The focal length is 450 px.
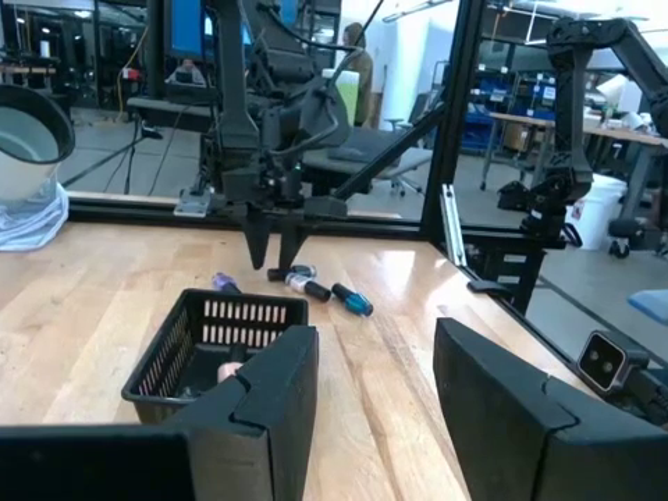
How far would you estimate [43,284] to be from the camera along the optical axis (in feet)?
1.622

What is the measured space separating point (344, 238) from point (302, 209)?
251mm

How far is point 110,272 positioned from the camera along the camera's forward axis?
545 mm

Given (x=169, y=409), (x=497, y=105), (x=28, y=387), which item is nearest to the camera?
(x=169, y=409)

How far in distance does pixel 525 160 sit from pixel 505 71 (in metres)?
0.901

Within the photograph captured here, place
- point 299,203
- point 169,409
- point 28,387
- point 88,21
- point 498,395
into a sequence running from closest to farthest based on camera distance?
point 498,395, point 169,409, point 28,387, point 299,203, point 88,21

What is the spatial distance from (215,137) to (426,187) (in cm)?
36.7

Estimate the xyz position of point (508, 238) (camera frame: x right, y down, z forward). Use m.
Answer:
(0.326, -0.022, 0.842)

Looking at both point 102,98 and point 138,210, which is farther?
point 102,98

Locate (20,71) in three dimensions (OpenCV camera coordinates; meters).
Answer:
(-2.691, -1.534, 3.829)

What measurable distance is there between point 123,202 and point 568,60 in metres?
0.785

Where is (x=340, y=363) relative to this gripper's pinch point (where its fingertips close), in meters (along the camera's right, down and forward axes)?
(-0.004, 0.087, 0.315)

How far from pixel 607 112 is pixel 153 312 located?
14.603ft

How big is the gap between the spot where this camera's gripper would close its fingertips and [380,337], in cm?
38.1

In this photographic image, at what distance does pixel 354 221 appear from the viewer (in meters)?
0.819

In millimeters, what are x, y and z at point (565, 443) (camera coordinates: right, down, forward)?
(29, 24, 56)

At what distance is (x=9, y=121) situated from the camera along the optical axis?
0.560 meters

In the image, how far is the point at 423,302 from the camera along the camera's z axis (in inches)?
22.61

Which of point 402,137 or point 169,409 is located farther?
point 402,137

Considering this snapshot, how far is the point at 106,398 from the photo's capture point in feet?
1.121

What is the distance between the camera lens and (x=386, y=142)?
1117 millimetres

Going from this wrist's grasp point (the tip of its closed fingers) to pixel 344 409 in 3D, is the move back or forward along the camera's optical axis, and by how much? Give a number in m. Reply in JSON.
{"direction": "forward", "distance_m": 0.256}

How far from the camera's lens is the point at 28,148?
1.923 feet

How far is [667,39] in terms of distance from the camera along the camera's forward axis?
441.1 cm

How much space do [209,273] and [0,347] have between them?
0.238m

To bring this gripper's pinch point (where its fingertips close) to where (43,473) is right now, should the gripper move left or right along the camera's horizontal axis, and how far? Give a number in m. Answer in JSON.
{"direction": "left", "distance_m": 0.033}

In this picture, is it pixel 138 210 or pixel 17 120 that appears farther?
pixel 138 210
